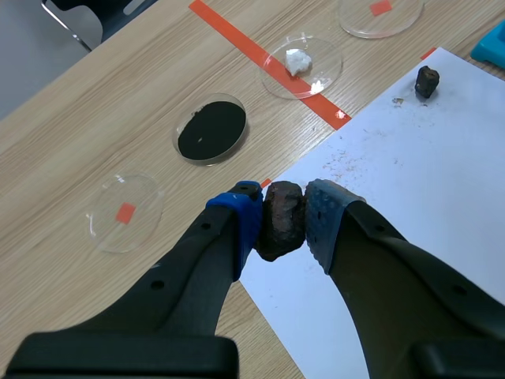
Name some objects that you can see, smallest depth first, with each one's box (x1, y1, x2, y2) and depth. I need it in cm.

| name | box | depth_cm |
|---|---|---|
| blue plastic object | [305, 179, 364, 275] | 11.7 |
| blue plastic object | [206, 181, 263, 281] | 12.2 |
| white paper sheet | [241, 48, 505, 379] | 26.6 |
| orange tape strip | [189, 0, 350, 130] | 32.5 |
| orange tape strip | [116, 202, 136, 224] | 33.8 |
| clear petri dish | [88, 174, 163, 253] | 33.8 |
| white cotton ball | [286, 49, 312, 77] | 34.3 |
| clear petri dish | [258, 33, 342, 99] | 34.9 |
| black powder | [178, 101, 246, 160] | 34.9 |
| clear petri dish | [172, 93, 249, 166] | 35.0 |

